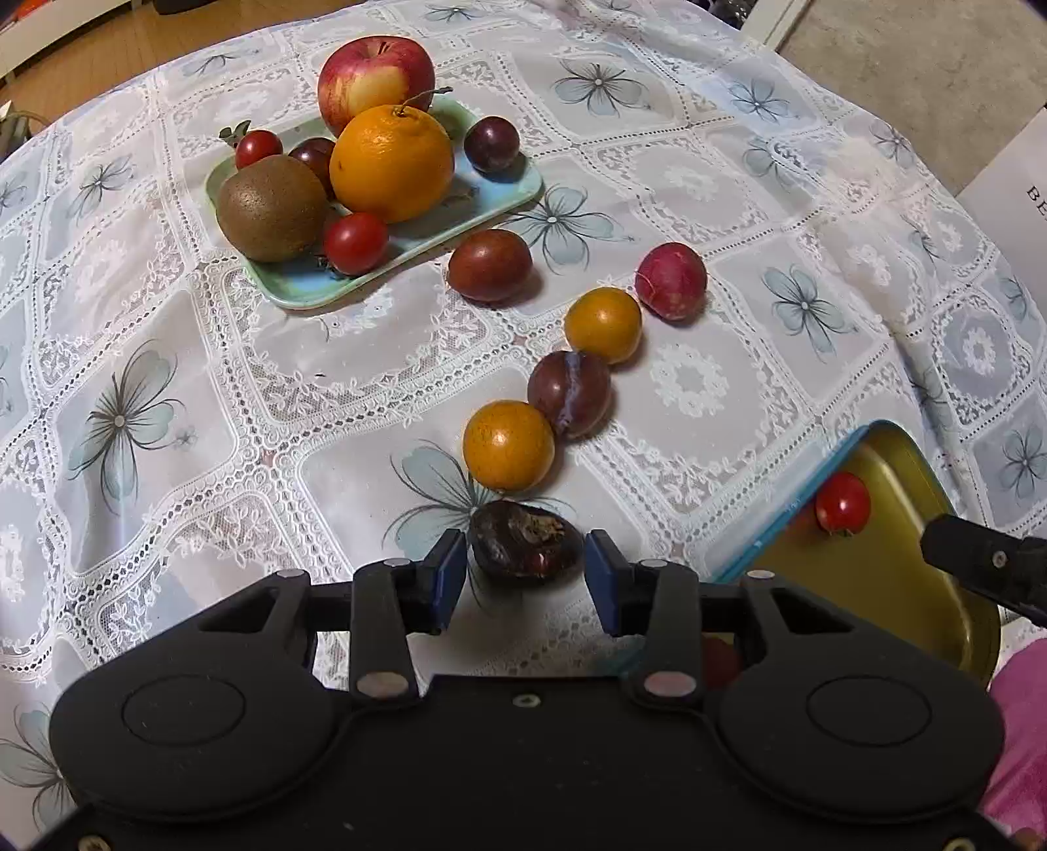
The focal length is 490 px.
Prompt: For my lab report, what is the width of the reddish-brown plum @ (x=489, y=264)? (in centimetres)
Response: Just about 4.2cm.

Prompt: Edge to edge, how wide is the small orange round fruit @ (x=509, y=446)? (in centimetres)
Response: 3.8cm, roughly.

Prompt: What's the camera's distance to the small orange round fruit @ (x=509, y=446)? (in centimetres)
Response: That's 18.8cm.

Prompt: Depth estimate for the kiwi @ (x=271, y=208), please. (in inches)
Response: Looks like 7.7in.

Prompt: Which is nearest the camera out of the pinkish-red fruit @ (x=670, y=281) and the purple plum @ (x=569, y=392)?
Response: Should be the purple plum.

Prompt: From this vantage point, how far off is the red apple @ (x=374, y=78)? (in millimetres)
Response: The depth is 215mm.

